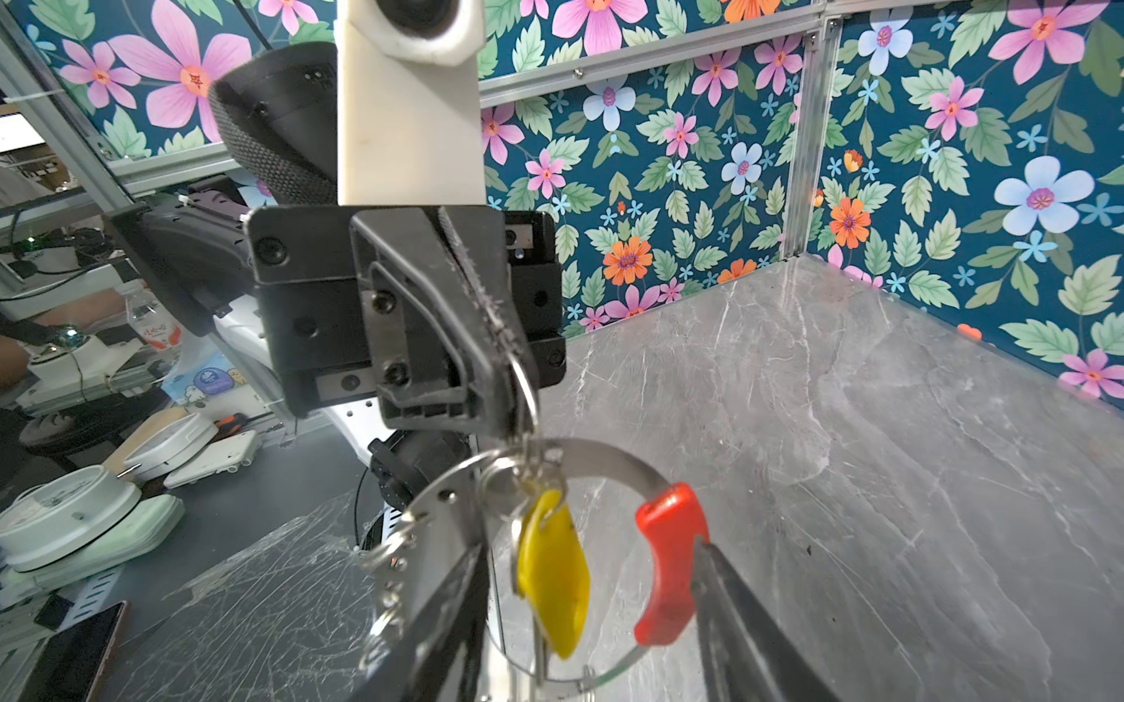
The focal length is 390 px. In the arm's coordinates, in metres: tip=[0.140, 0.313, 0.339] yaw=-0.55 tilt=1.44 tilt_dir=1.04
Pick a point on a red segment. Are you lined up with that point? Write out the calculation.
Red segment: at (669, 559)
Going straight down, the gripper lands at: (584, 563)
Offset right in the image ≈ 0.020 m
Offset up in the image ≈ 0.003 m
Image right, in the arm's axes = (cos(yaw), sin(yaw)) = (cos(-0.55), sin(-0.55)) = (0.853, -0.523)
Image up, in the arm's axes = (-sin(yaw), cos(yaw)) = (0.523, 0.853)
Move = offset right × image right + offset up × image up = 0.020 × (0.853, -0.523) + 0.003 × (0.523, 0.853) = (0.019, -0.008) m
New position = tip + move = (0.140, 0.313) + (0.019, -0.008) = (0.159, 0.305) m
Length of the move = √(0.019² + (-0.008)²) = 0.021 m
Lined up (within 0.02 m)? 0.021 ≥ 0.02, so no
